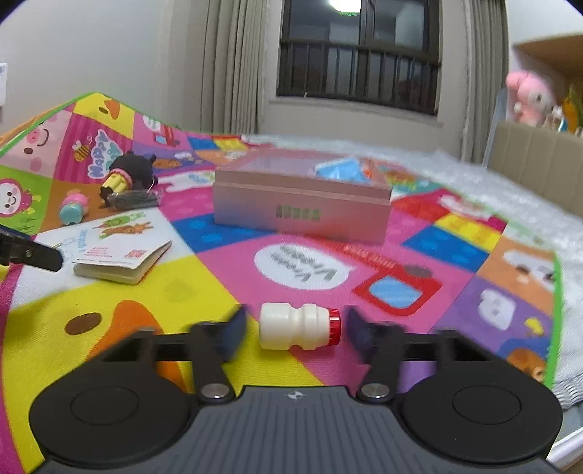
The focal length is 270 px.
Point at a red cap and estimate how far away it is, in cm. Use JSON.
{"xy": [335, 327], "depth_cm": 12.6}
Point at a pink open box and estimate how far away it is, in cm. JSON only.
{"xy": [302, 204], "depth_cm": 28.9}
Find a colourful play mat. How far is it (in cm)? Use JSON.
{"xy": [182, 288], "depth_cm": 19.7}
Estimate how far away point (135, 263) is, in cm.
19.3
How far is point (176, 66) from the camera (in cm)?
134.7
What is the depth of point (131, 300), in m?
0.17
